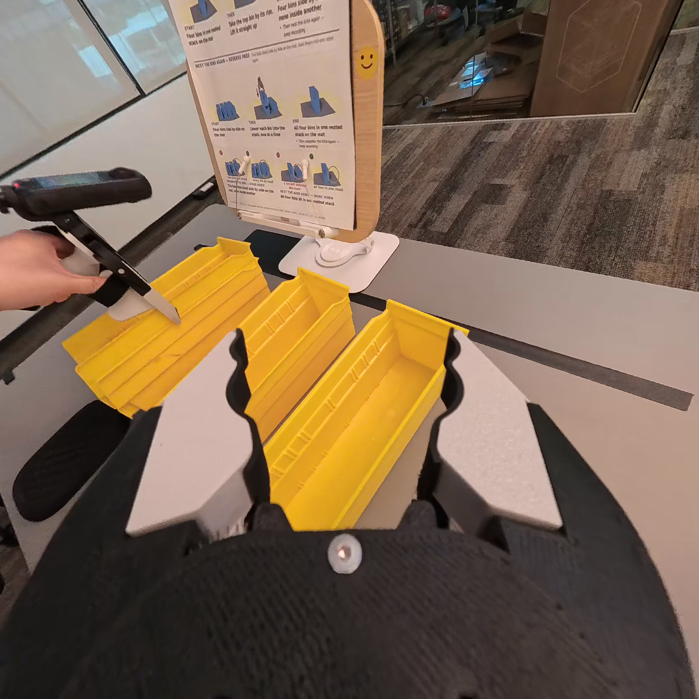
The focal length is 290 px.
the surface at (x=573, y=260) camera range = 1.31 m
the surface at (x=573, y=260) → the surface at (x=460, y=571) length = 1.66 m
the surface at (x=325, y=104) vs the surface at (x=460, y=571) farther = the surface at (x=325, y=104)
